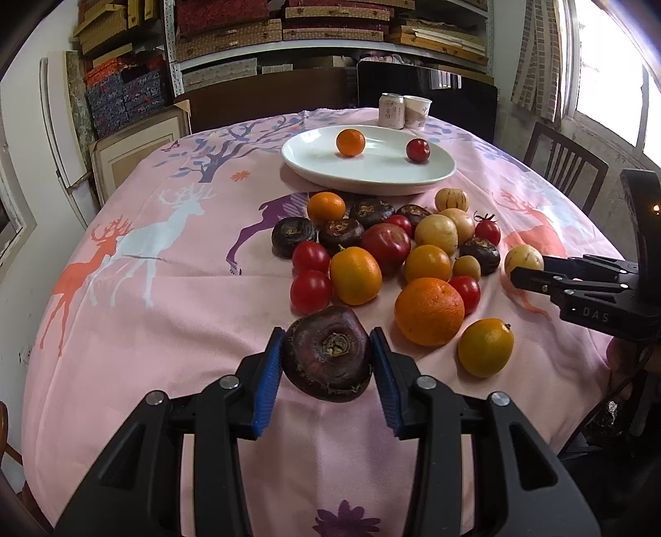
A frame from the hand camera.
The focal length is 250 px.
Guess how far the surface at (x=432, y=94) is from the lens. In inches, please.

41.8 inches from the camera.

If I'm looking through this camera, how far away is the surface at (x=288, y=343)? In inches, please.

It's 4.1 inches away.

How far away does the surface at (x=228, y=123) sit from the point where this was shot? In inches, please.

It's 41.7 inches away.

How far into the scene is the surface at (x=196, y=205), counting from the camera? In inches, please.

Somewhere near 11.6 inches.

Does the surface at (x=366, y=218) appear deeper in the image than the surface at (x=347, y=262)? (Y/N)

Y

